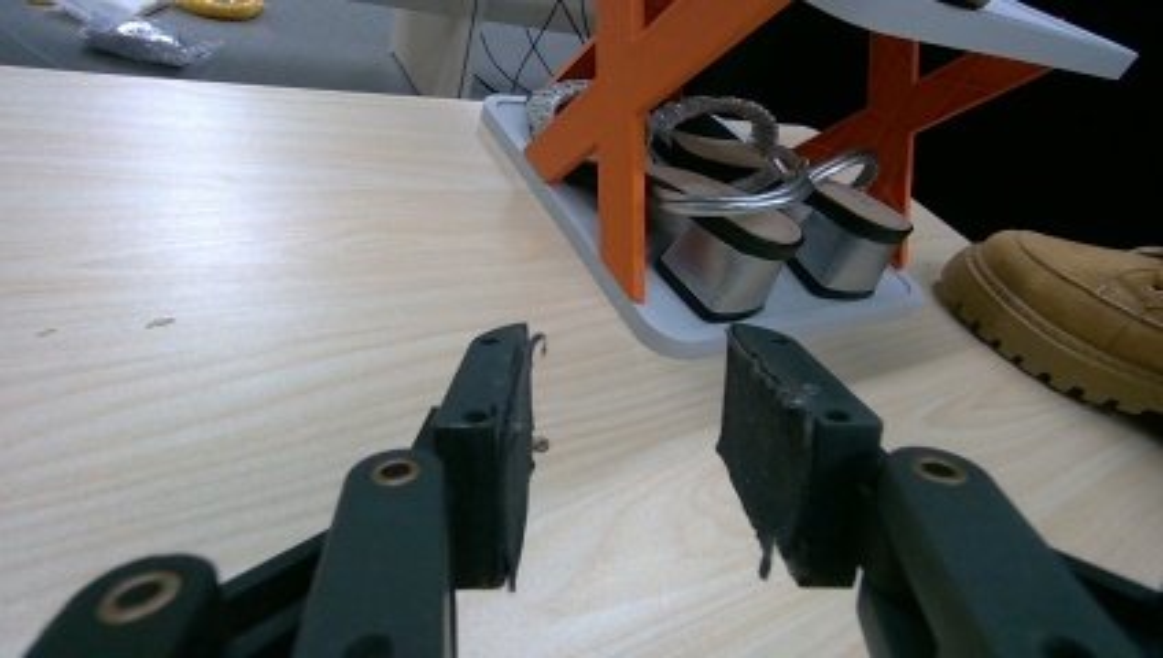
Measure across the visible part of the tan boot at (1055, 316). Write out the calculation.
Real size: about 9.0 cm
Edges: (1045, 380), (1067, 242)
Size in the image = sqrt((1067 - 1045)^2 + (380 - 242)^2) = 140 px
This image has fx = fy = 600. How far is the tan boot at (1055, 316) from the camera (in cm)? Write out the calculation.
Depth = focal length * real size / size in the image = 600 * 9.0 / 140 = 38.6 cm
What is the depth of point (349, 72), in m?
1.80
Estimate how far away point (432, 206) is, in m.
0.33
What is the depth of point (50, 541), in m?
0.16
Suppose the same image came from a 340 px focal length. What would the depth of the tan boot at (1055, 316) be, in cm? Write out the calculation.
Depth = focal length * real size / size in the image = 340 * 9.0 / 140 = 21.9 cm
